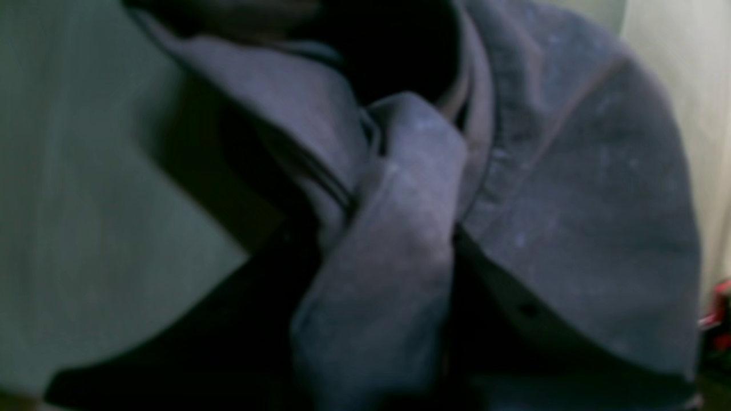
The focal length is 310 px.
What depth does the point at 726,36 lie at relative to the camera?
0.23m

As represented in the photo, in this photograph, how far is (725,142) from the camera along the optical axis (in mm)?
253

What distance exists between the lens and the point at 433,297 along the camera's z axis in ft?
0.27

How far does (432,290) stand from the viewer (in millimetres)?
82
